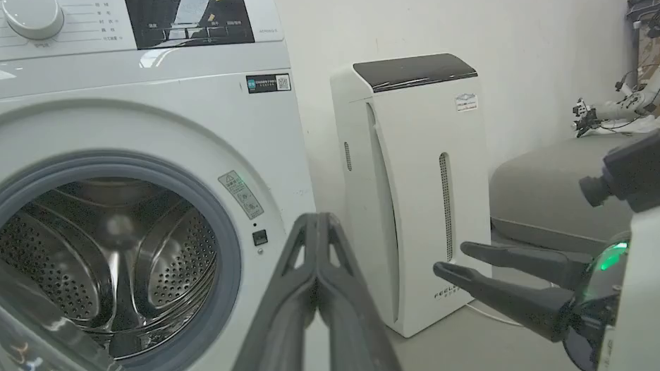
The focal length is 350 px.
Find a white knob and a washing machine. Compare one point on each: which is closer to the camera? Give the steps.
White knob: at (34, 15), depth ≈ 35.2 cm
Washing machine: at (90, 149), depth ≈ 41.4 cm
Comparison: 35.2 < 41.4
Answer: white knob
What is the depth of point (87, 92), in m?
0.394
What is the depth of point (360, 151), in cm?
88.3
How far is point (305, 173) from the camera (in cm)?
53.6
